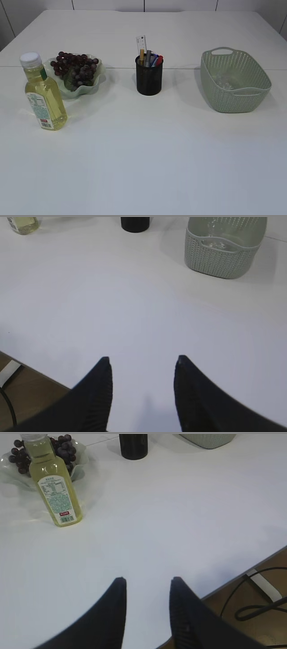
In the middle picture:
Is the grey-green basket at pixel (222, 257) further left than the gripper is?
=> no
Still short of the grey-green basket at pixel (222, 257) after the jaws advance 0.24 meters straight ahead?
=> yes
